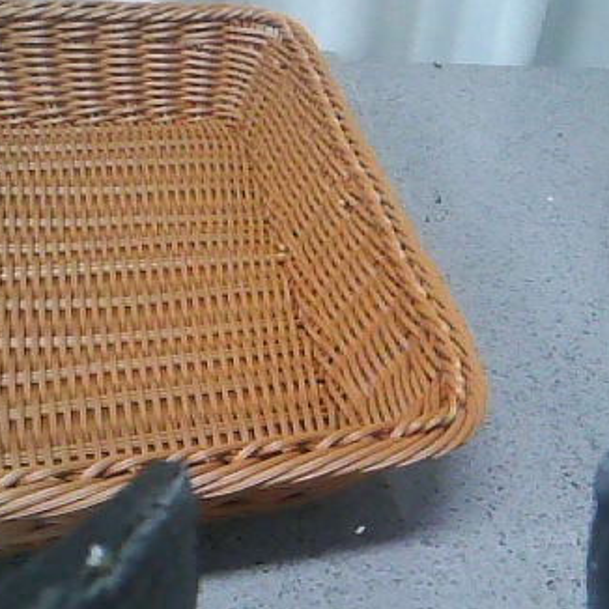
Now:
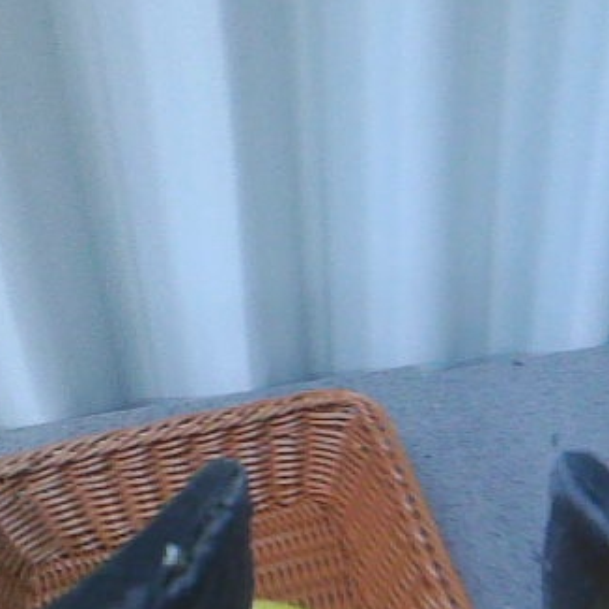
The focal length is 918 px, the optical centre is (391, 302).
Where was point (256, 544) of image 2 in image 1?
[158, 144]
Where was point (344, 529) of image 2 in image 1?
[251, 144]
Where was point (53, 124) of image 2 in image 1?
out of view
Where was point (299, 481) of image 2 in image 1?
[209, 100]
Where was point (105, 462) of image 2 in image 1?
[0, 29]
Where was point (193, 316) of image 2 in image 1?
out of view
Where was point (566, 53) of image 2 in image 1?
out of view
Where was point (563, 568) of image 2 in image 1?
on the gripper
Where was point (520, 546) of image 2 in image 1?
[426, 190]
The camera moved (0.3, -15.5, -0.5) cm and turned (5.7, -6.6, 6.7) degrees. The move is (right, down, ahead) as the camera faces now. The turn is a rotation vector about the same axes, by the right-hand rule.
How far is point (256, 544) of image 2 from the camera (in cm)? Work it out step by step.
Match in image 1: (158, 144)
Lens distortion: small
Corrected for the turn = (158, 144) rotated by (-5.7, 6.6, -6.7) degrees = (259, 260)
Shift in y = 260 - 544 = -284 px
Pixels from centre = 260 - 302 = -42 px
Depth = (focal length * move down - pixels from centre * move ahead) / shift = (918 * (-15.5) - (-42) * (-0.5)) / (-284) = (-14229 - 21) / (-284) = -14250 / (-284) = 50.2 cm
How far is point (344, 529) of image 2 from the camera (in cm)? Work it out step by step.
Match in image 1: (251, 144)
Lens distortion: small
Corrected for the turn = (251, 144) rotated by (-5.7, 6.6, -6.7) degrees = (347, 249)
Shift in y = 249 - 529 = -280 px
Pixels from centre = 249 - 302 = -53 px
Depth = (focal length * move down - pixels from centre * move ahead) / shift = (918 * (-15.5) - (-53) * (-0.5)) / (-280) = (-14229 - 26.5) / (-280) = -14255.5 / (-280) = 50.9 cm
